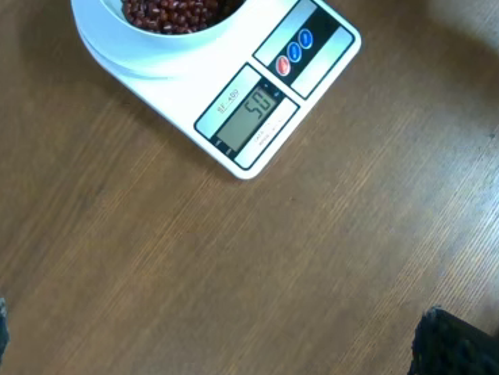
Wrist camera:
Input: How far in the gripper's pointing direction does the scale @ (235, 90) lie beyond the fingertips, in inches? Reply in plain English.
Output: In the gripper's forward direction, the gap from the tips to the scale @ (235, 90) measures 10.5in.
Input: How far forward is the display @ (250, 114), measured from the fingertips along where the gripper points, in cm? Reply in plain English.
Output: In the pointing direction, the distance still to close between the jaws and the display @ (250, 114) is 25.8cm.
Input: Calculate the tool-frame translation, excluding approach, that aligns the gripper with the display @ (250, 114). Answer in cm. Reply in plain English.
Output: Aligning the claw with the display @ (250, 114) in gripper coordinates takes 2.6cm right and 3.7cm down.
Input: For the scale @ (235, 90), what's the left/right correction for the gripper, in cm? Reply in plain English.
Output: The left-right offset of the scale @ (235, 90) with respect to the end effector is 1.5cm right.
